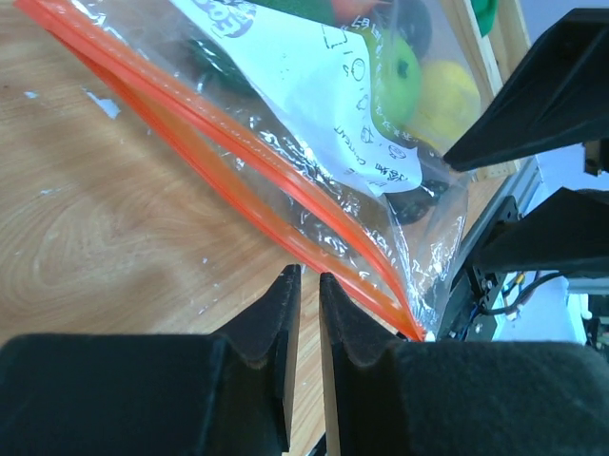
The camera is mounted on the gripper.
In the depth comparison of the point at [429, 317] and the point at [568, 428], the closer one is the point at [568, 428].
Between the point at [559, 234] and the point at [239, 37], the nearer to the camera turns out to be the point at [239, 37].
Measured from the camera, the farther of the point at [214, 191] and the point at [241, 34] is the point at [214, 191].
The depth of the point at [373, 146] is 6.8 inches.
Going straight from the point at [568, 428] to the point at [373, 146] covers 6.1 inches.
